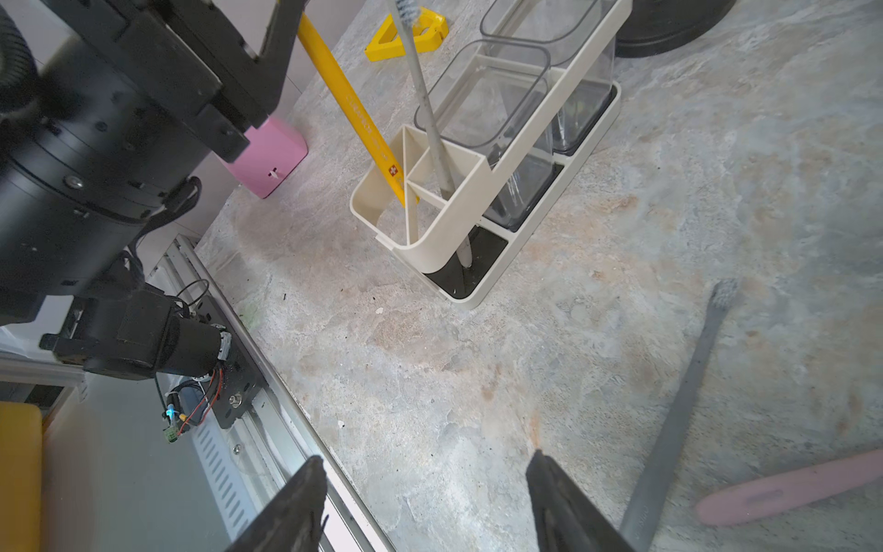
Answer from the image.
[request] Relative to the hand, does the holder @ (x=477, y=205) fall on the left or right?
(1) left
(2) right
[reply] (2) right
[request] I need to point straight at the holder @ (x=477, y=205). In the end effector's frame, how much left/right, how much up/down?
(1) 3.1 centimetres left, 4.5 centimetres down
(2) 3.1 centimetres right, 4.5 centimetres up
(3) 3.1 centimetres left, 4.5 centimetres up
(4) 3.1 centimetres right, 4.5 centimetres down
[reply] (2) 3.1 centimetres right, 4.5 centimetres up
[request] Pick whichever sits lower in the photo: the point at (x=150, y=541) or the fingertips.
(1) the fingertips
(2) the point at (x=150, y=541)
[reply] (2) the point at (x=150, y=541)
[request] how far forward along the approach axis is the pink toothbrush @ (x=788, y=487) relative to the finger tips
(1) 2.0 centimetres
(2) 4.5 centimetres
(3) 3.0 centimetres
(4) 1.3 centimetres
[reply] (2) 4.5 centimetres
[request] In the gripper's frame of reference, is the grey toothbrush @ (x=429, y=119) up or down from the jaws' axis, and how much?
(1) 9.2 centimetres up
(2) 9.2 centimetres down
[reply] (1) 9.2 centimetres up
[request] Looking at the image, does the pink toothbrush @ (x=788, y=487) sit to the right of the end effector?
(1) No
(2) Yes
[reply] (2) Yes
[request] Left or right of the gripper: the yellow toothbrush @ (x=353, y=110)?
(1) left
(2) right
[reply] (1) left
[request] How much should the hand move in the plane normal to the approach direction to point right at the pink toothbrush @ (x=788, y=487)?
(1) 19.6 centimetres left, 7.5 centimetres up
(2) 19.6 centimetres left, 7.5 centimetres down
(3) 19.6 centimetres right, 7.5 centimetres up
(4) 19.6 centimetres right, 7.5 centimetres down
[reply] (4) 19.6 centimetres right, 7.5 centimetres down
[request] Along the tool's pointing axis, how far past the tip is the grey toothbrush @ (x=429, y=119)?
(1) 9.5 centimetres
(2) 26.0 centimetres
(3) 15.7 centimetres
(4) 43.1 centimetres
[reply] (3) 15.7 centimetres
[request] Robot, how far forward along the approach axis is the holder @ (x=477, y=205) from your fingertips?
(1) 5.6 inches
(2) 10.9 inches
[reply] (1) 5.6 inches
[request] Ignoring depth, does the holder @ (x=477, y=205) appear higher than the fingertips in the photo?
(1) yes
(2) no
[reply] (1) yes
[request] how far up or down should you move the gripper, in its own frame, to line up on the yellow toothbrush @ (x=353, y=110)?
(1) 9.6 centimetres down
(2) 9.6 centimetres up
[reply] (2) 9.6 centimetres up
